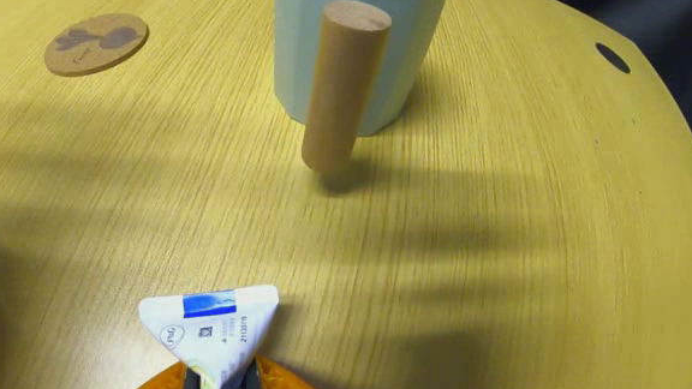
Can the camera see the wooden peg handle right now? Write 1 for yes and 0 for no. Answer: 1
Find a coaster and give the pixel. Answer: (96, 42)
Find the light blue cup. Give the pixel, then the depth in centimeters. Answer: (358, 25), 10.8 cm
